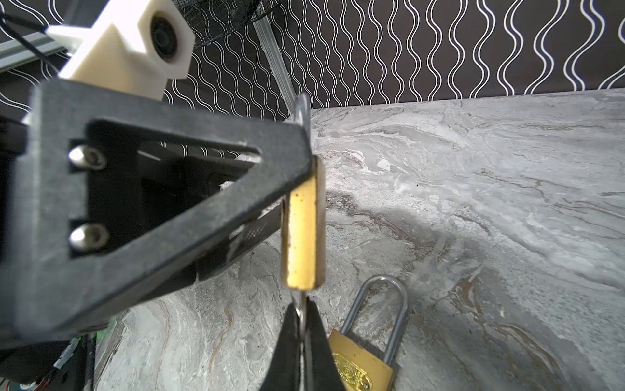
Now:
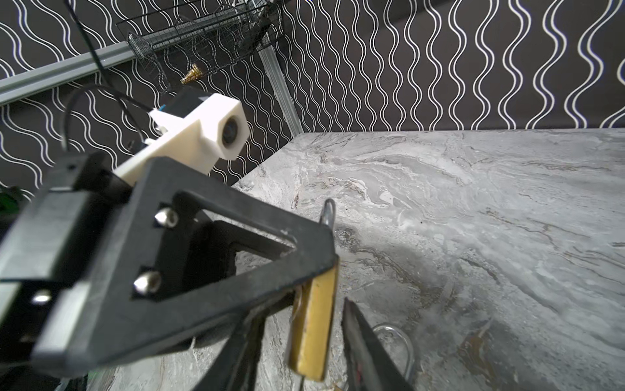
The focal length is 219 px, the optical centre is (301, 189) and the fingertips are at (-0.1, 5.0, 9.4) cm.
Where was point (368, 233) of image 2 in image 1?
[365, 198]
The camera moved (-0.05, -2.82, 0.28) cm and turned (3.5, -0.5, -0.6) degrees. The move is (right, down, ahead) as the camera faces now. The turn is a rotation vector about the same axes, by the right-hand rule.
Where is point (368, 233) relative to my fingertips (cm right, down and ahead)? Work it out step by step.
Match in image 1: (365, 198)
Lens distortion: small, but non-square pixels can throw off triangulation
Estimated depth ≈ 32.9 cm
Right of the camera ≈ 10.2 cm
Down from the camera ≈ 6.2 cm
Offset = (right, down, depth) - fingertips = (10.2, 6.2, 32.9) - (-0.1, 5.0, 9.4) = (10.3, 1.2, 23.5) cm
If I closed now, would that point be between the fingertips? no
